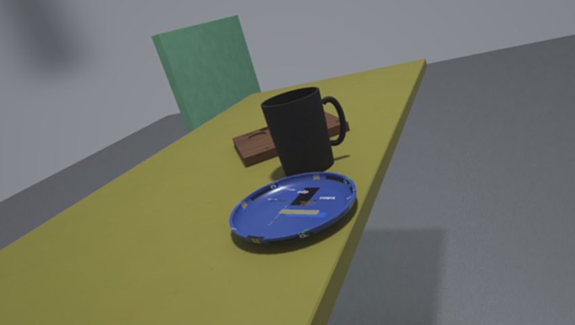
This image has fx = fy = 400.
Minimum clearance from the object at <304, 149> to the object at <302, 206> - 26 millimeters
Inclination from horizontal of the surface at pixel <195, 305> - 0°
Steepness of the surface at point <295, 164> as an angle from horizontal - 87°
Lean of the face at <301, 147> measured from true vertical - 3°
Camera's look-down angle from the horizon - 20°
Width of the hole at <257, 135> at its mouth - 42 millimeters
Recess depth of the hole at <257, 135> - 4 millimeters
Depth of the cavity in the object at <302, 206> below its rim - 14 millimeters
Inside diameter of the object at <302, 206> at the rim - 160 millimeters
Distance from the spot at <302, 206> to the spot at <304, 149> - 109 millimeters
